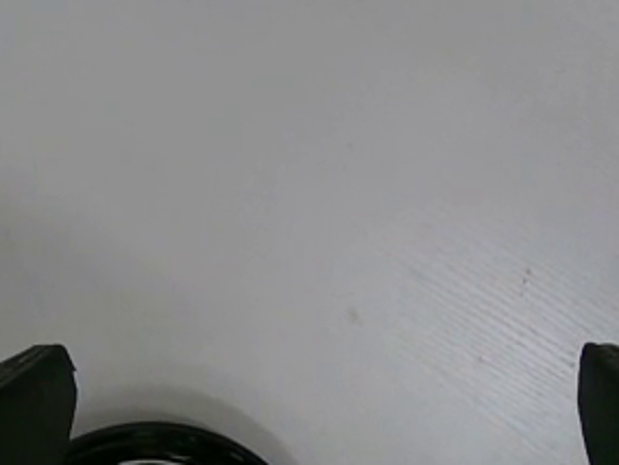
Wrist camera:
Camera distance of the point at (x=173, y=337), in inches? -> 14.8
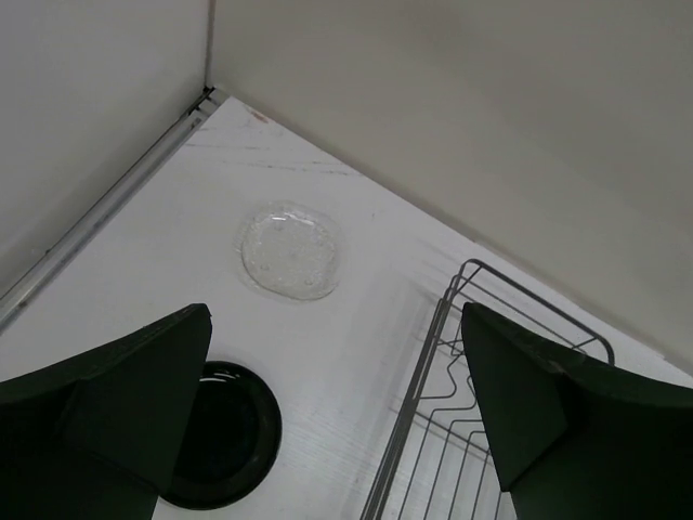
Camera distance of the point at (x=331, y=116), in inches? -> 25.4
